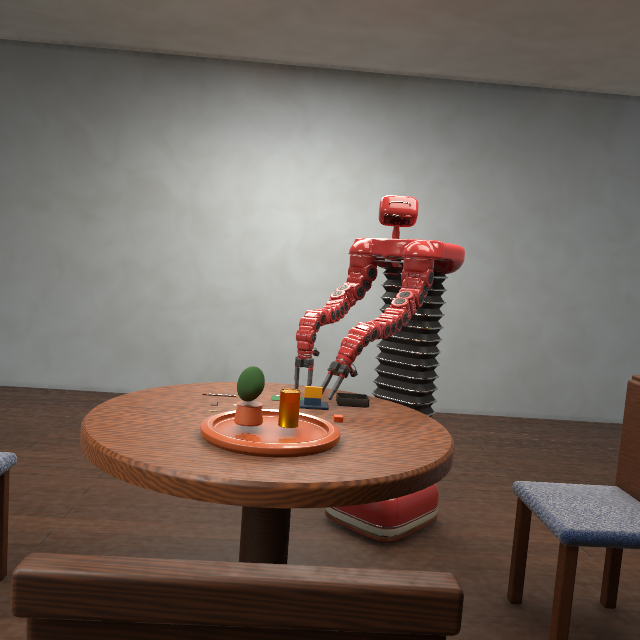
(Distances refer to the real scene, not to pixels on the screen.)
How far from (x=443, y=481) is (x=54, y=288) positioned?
3846 millimetres

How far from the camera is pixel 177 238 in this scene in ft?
18.32

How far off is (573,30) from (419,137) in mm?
1617

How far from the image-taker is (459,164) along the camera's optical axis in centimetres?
563.3

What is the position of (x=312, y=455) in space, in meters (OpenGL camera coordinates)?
(-0.022, -0.406, -1.831)

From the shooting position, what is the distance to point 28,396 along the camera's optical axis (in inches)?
209.46

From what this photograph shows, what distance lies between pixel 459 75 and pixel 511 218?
136.8cm

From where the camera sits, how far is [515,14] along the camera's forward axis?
407.7 cm

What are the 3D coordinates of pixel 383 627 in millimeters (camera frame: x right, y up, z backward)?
(74, -357, -709)

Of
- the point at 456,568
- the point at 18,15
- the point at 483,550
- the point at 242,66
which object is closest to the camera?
the point at 456,568

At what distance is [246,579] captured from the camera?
2.303ft

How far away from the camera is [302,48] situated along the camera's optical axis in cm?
503.0

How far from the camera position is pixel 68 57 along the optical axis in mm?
5388

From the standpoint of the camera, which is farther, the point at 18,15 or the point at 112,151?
the point at 112,151

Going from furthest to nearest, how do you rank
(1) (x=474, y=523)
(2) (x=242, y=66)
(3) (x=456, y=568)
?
(2) (x=242, y=66)
(1) (x=474, y=523)
(3) (x=456, y=568)

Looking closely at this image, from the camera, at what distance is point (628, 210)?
5745 millimetres

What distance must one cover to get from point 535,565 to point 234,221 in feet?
12.62

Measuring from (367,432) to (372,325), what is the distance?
56.3cm

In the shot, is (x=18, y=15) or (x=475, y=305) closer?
(x=18, y=15)

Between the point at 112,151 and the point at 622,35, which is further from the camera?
the point at 112,151

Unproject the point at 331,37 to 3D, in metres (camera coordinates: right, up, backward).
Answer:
(0.089, 2.189, -4.737)

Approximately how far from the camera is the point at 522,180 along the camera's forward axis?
5.67 m

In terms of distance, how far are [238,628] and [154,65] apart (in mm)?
5560
